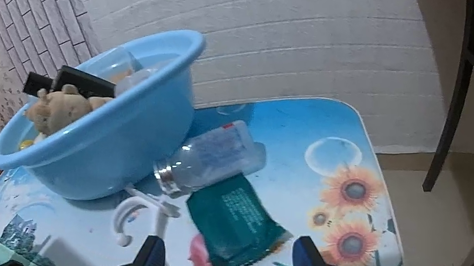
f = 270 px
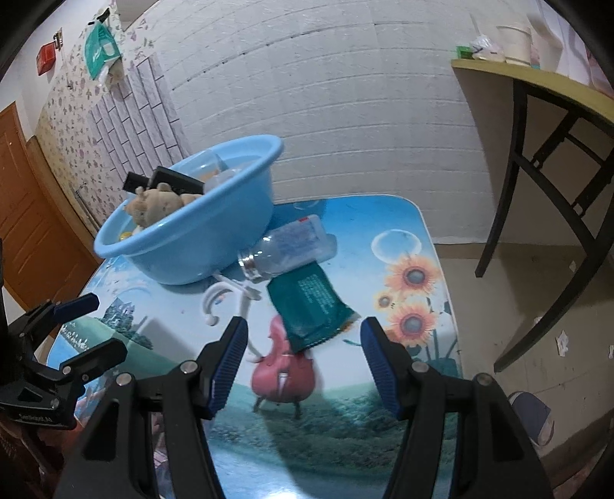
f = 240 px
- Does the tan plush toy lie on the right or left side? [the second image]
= left
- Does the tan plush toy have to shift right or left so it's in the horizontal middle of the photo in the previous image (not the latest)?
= right
